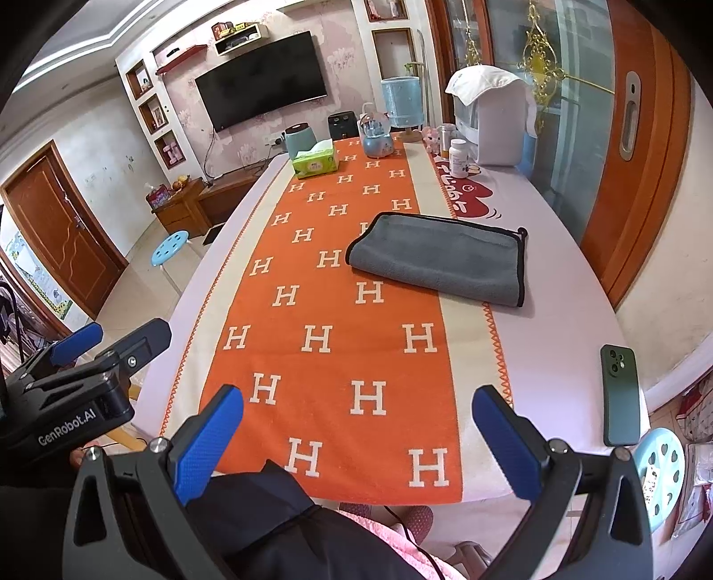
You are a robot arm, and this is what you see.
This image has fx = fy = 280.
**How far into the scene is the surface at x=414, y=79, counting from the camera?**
67.7 centimeters

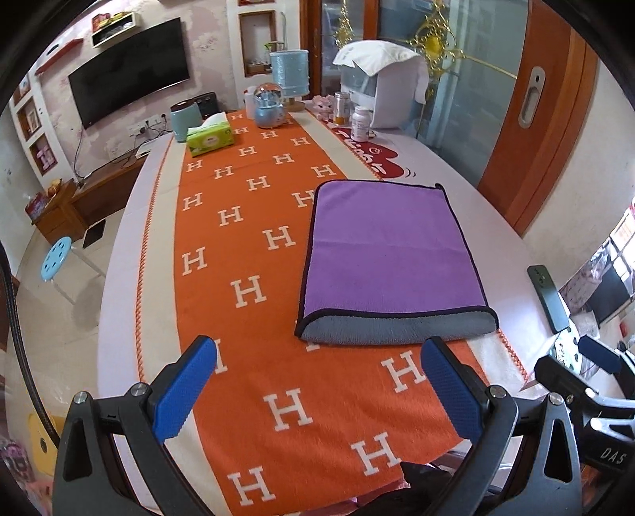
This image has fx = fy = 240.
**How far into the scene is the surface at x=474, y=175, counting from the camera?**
58.2 centimeters

